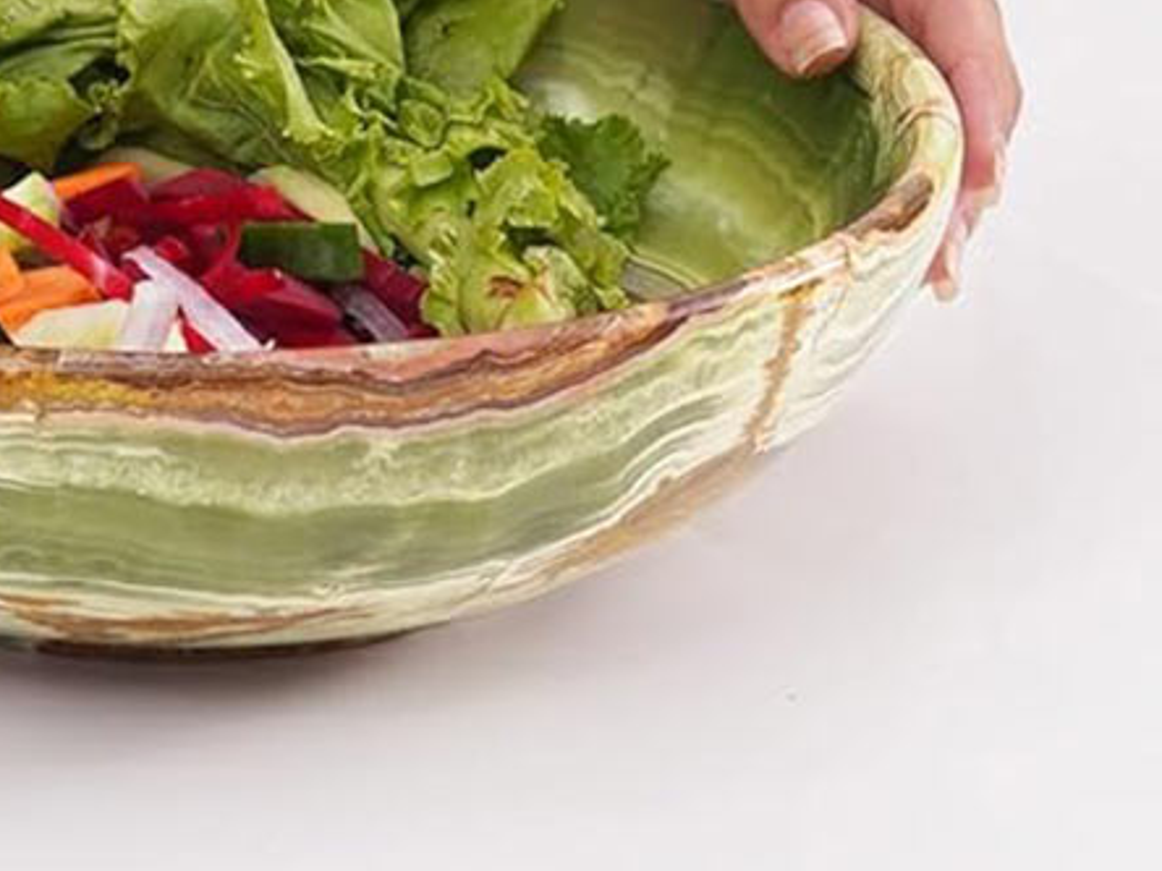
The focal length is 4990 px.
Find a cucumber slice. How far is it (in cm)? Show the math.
Pixel: (302, 249)
Opposite edges: (239, 239), (359, 257)
Size in the image = √((359 − 239)² + (257 − 239)²) = 121 px
Real size ≈ 2.6 cm
Distance = focal length × real size / size in the image = 4990 × 2.6 / 121 = 107.2 cm
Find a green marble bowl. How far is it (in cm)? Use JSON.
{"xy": [231, 435], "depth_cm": 89.7}
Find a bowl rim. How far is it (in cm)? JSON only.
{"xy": [200, 375], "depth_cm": 89.6}
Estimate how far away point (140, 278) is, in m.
1.057
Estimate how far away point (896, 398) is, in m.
1.096
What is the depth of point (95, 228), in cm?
108.9
